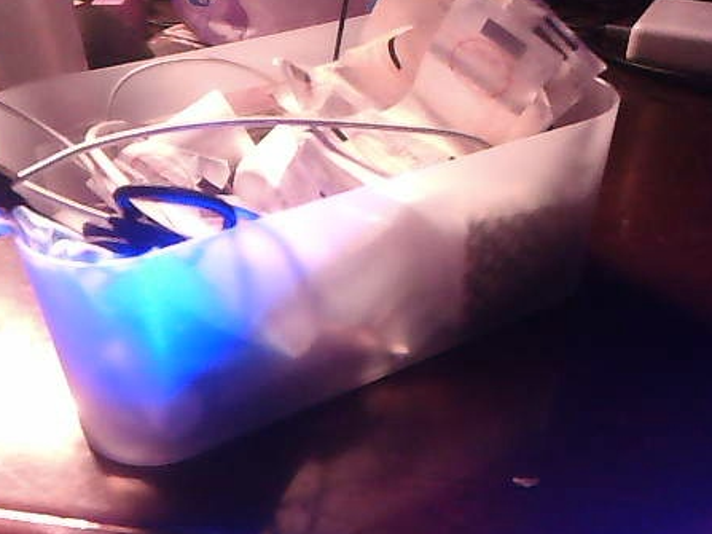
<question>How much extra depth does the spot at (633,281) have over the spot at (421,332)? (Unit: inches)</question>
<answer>Approximately 2.1 in.</answer>
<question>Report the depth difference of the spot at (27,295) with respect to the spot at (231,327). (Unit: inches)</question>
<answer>Approximately 3.9 in.</answer>
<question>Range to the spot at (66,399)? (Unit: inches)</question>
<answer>Approximately 10.6 in.</answer>
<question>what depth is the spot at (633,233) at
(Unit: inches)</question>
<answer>Approximately 14.0 in.</answer>
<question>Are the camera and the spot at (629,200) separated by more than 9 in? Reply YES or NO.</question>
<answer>YES.</answer>
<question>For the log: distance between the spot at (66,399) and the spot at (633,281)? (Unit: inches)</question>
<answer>Approximately 9.6 in.</answer>
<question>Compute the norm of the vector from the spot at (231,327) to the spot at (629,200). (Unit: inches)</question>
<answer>Approximately 9.6 in.</answer>
